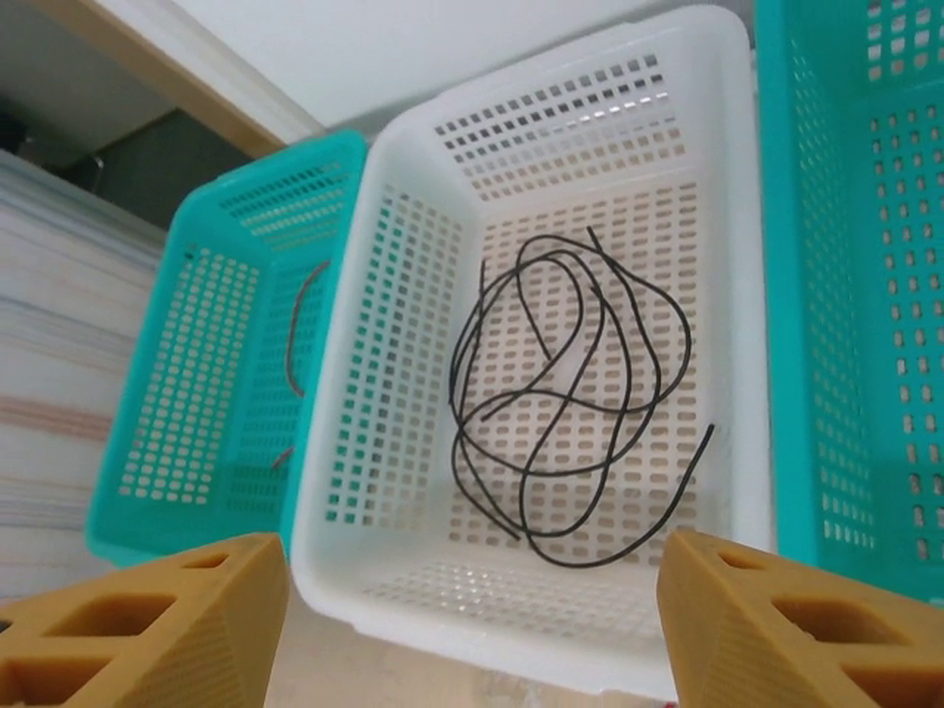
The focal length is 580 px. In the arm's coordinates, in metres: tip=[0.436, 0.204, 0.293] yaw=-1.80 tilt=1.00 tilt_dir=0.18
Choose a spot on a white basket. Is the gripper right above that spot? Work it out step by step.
White basket: at (370, 370)
Where the gripper would land: (750, 590)
Gap right in the picture ~ -0.208 m
Gap up in the picture ~ 0.143 m
Picture right, in the arm's axes = (cos(yaw), sin(yaw)) = (cos(-1.80), sin(-1.80)) = (-0.227, -0.974)
Picture up, in the arm's axes = (-sin(yaw), cos(yaw)) = (0.974, -0.227)
Move = gap right * picture right + gap up * picture up = -0.208 * (-0.227, -0.974) + 0.143 * (0.974, -0.227) = (0.186, 0.170) m
Goal = tip + move = (0.436, 0.204) + (0.186, 0.170) = (0.622, 0.374) m
Length of the move = sqrt(0.186**2 + 0.170**2) = 0.252 m
Lined up (within 0.02 m)? 0.252 >= 0.02, so no
